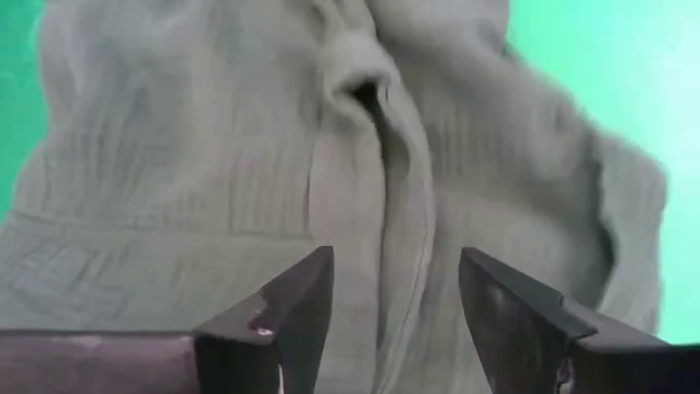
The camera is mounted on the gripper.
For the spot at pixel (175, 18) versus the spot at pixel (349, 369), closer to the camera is the spot at pixel (349, 369).
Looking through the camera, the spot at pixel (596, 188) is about 17 cm away.
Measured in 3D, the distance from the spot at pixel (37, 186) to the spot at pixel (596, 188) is 29 cm.
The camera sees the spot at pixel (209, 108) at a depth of 20 cm.
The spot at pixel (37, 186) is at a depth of 19 cm.
